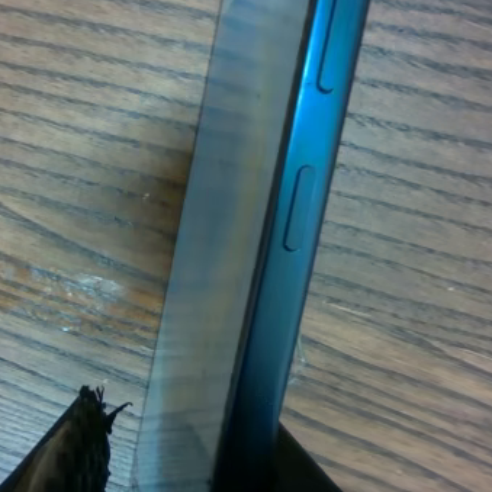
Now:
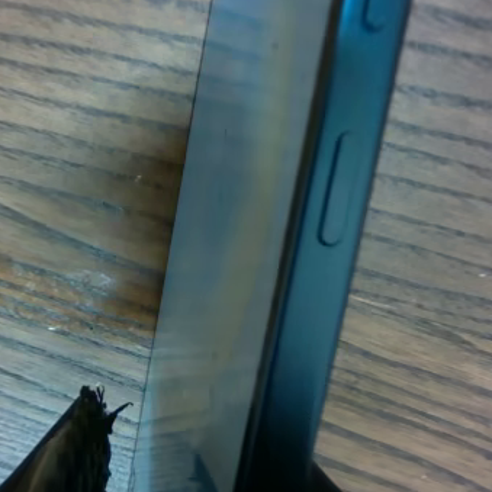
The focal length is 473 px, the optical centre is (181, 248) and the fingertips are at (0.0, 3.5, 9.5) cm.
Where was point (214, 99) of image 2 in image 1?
[213, 130]
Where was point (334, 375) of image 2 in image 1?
[317, 376]
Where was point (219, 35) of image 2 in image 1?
[219, 74]
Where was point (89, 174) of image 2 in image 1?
[102, 192]
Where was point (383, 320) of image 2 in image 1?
[363, 327]
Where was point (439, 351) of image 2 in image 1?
[412, 357]
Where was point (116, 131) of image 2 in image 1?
[128, 154]
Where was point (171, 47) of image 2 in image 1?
[178, 82]
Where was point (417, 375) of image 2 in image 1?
[392, 377]
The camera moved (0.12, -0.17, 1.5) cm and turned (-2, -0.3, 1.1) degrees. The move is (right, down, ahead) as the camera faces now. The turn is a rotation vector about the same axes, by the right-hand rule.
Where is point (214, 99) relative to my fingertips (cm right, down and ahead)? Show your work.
Match in image 1: (213, 130)
Lens distortion: small
Without the rotation = (213, 130) rotated by (2, 0.3, -1.1) degrees = (213, 112)
Shift in y = 112 − 99 = 13 px
Pixels from centre = 112 − 248 = -136 px
Depth = (focal length × move down − pixels from centre × move ahead) ÷ shift = (473 × (-0.17) − (-136) × 1.5) ÷ 13 = (-80.41 − (-204)) ÷ 13 = 123.59 ÷ 13 = 9.5 cm
Right of the camera = (x − centre x) × depth ÷ focal length = (214 − 181) × 9.5 ÷ 473 = 0.7 cm
Down from the camera = (y − centre y) × depth ÷ focal length = (99 − 248) × 9.5 ÷ 473 = -3.0 cm
From the fingertips = (right, down, depth) − fingertips = (0.7, -3.0, 9.5) − (0.0, 3.5, 9.5) = (0.7, -6.5, 0.0) cm
Between the fingers? no
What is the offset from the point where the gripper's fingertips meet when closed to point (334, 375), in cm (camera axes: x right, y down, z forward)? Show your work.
Match in image 1: (317, 376)
Lens distortion: small
Without the rotation = (317, 376) rotated by (2, 0.3, -1.1) degrees = (321, 356)
Shift in y = 356 − 375 = -19 px
Pixels from centre = 356 − 248 = 108 px
Depth = (focal length × move down − pixels from centre × move ahead) ÷ shift = (473 × (-0.17) − 108 × 1.5) ÷ (-19) = (-80.41 − 162) ÷ (-19) = -242.41 ÷ (-19) = 12.8 cm
Right of the camera = (x − centre x) × depth ÷ focal length = (334 − 181) × 12.8 ÷ 473 = 4.1 cm
Down from the camera = (y − centre y) × depth ÷ focal length = (375 − 248) × 12.8 ÷ 473 = 3.4 cm
From the fingertips = (right, down, depth) − fingertips = (4.1, 3.4, 12.8) − (0.0, 3.5, 9.5) = (4.1, -0.1, 3.3) cm
Between the fingers? no
